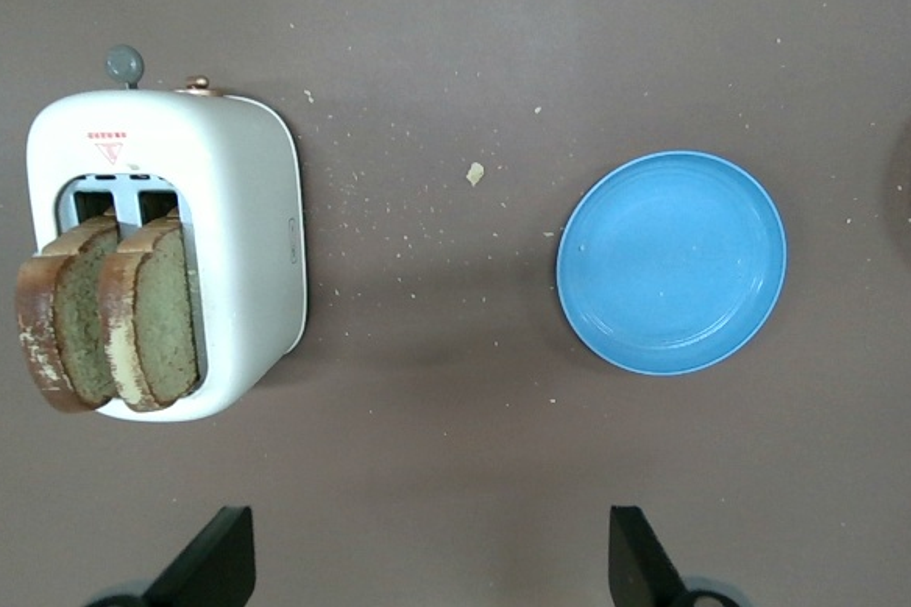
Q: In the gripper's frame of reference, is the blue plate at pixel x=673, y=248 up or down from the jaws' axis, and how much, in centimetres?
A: 6.6 centimetres up
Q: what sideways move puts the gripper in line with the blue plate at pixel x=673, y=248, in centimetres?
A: 18.9 centimetres right
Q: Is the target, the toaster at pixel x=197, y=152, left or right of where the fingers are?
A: left
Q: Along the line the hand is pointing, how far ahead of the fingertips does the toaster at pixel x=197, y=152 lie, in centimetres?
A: 22.1 centimetres
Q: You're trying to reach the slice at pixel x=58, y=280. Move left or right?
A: left
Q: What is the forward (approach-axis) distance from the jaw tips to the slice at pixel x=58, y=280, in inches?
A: 6.7 inches
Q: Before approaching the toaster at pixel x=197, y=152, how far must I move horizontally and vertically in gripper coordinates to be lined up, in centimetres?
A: 16.0 centimetres left / 12.9 centimetres up
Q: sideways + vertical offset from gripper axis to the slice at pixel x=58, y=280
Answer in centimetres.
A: 21.8 centimetres left / 5.3 centimetres up
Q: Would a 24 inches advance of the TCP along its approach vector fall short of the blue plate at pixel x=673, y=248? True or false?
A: false
